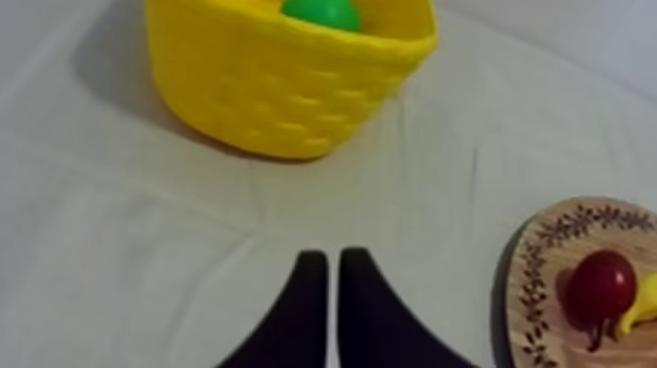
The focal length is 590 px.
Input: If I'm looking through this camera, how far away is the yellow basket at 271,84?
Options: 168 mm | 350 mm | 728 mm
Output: 350 mm
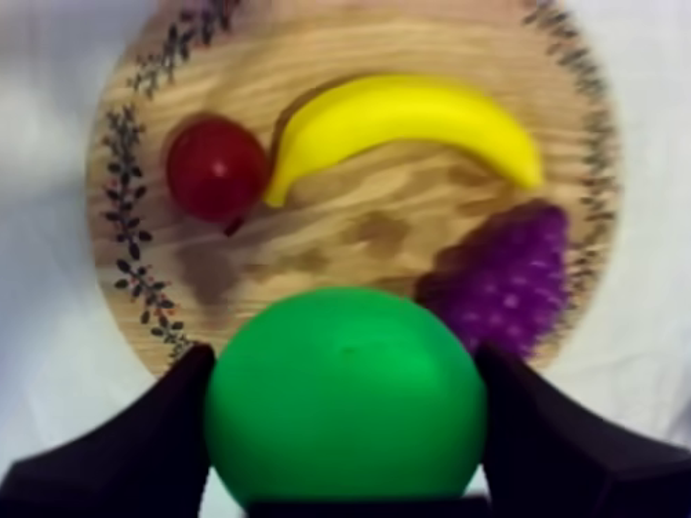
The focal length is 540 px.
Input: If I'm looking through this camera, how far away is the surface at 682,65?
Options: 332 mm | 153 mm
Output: 332 mm
